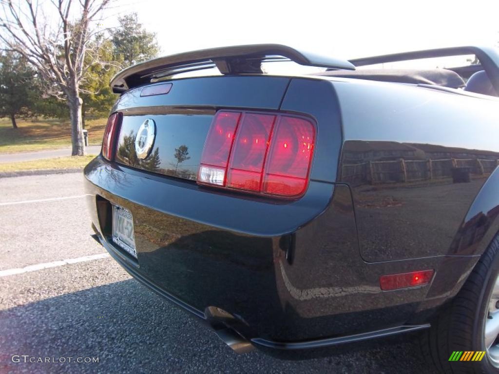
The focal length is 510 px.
1. Grasp planning: width of the taillight lens near column 258, row 153?
35 centimeters
